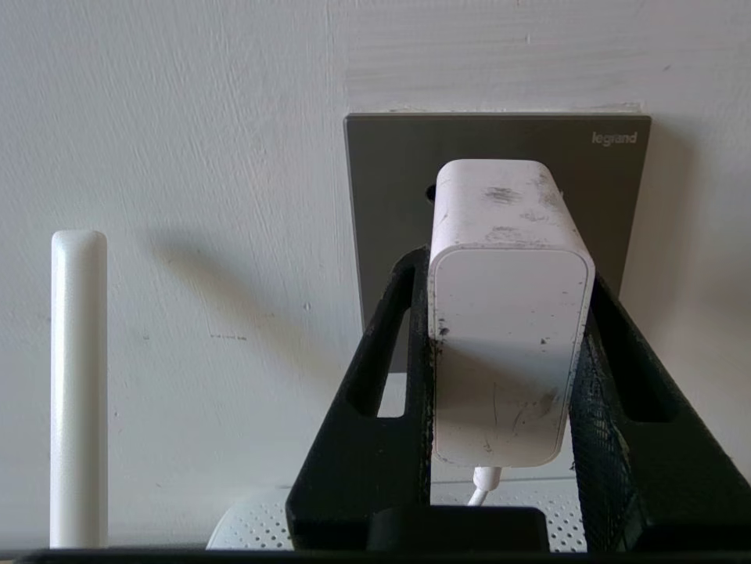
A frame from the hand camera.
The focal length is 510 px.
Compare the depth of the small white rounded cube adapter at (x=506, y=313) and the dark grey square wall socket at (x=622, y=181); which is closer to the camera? The small white rounded cube adapter.
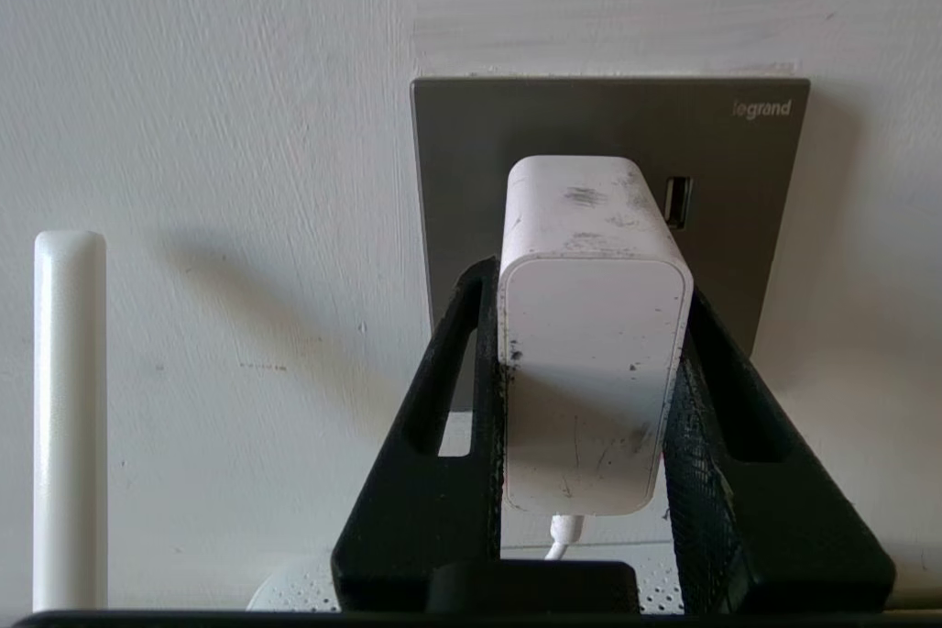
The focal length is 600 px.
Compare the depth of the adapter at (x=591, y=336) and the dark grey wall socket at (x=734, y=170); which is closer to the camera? The adapter.
